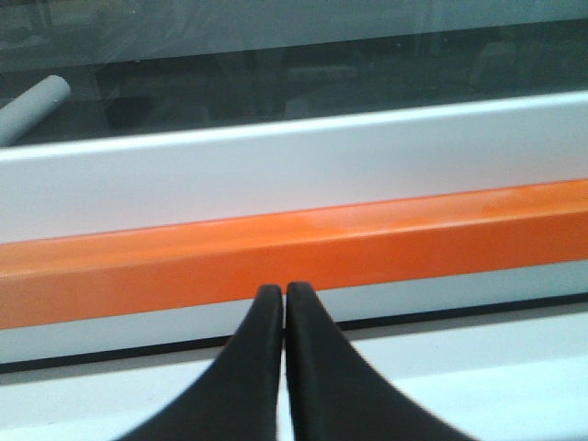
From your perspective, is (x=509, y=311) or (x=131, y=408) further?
(x=509, y=311)

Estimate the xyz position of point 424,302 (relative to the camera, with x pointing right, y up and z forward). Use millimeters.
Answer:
(67, -49, 217)

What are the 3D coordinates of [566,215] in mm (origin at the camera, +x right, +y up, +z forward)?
(105, -6, 170)

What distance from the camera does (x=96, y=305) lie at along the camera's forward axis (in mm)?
168

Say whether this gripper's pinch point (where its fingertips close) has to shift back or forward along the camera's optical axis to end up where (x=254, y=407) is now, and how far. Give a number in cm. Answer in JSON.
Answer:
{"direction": "back", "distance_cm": 5.5}

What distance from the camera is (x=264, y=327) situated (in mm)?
92

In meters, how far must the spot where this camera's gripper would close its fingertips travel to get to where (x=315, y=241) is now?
0.048

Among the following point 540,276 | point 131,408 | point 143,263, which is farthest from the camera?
point 540,276

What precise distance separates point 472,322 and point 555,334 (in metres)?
0.036

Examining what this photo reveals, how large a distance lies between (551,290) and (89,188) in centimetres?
21.4

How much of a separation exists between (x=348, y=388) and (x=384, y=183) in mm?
117

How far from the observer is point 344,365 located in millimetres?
78

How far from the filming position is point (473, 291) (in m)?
0.217

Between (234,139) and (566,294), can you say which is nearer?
(234,139)

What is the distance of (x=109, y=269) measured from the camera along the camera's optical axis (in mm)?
162

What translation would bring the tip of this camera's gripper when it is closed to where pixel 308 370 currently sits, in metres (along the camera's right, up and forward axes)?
(0.004, 0.001, -0.044)

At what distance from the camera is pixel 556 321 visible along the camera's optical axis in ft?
0.725

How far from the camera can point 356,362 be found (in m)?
0.080

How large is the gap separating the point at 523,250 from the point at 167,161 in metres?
0.138

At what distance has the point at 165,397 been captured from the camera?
198 millimetres

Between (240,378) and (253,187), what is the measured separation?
10.6 centimetres

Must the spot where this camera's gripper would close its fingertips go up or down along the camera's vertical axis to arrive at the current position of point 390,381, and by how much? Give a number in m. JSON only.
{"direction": "down", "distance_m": 0.046}

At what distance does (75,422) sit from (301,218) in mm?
130

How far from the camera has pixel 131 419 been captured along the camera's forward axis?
0.623ft

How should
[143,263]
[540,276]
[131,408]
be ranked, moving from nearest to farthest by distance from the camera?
[143,263] → [131,408] → [540,276]

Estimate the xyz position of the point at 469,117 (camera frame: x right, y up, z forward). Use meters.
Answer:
(0.070, 0.031, 0.171)

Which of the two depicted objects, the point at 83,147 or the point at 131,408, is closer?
the point at 83,147
